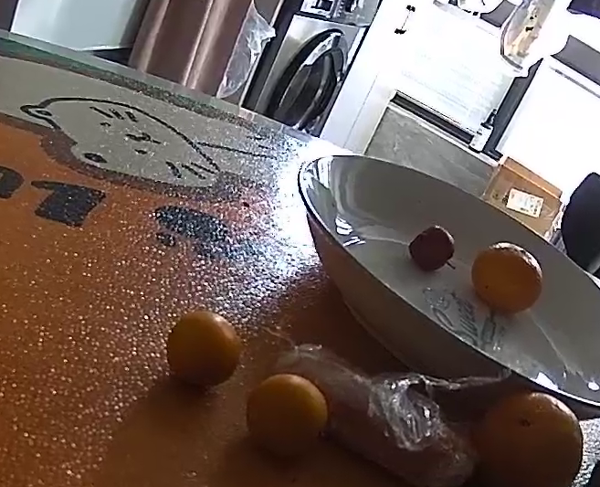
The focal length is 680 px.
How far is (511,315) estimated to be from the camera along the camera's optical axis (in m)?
0.362

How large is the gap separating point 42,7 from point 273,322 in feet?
2.772

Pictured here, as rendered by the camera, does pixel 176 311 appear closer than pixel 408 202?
Yes

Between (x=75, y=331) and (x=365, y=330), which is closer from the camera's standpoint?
(x=75, y=331)

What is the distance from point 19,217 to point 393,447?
174 mm

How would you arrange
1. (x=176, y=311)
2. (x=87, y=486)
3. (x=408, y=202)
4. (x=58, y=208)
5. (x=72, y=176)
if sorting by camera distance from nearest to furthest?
(x=87, y=486), (x=176, y=311), (x=58, y=208), (x=72, y=176), (x=408, y=202)

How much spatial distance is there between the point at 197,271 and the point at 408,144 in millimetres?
2655

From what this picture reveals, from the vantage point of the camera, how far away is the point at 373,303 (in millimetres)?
258

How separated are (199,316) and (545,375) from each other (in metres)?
0.192

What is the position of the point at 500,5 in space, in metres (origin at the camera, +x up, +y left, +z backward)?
(0.861, -0.701, -2.231)

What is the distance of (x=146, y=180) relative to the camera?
13.42 inches

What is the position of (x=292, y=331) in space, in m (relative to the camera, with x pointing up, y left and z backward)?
(-0.035, 0.003, -0.270)

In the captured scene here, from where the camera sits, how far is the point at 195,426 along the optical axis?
0.656 ft

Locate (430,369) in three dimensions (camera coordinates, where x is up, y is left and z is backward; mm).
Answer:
(-48, -51, -258)

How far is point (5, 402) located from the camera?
0.576 ft

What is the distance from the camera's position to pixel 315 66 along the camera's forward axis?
192.2 cm

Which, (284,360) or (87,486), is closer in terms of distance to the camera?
(87,486)

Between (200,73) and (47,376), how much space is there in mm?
1193

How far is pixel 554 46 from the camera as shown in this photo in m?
2.235

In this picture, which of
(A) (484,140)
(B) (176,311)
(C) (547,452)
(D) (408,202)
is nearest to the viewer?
(C) (547,452)

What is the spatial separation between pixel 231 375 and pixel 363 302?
0.236 feet

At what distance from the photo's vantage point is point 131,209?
307 mm

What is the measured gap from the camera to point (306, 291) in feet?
0.999
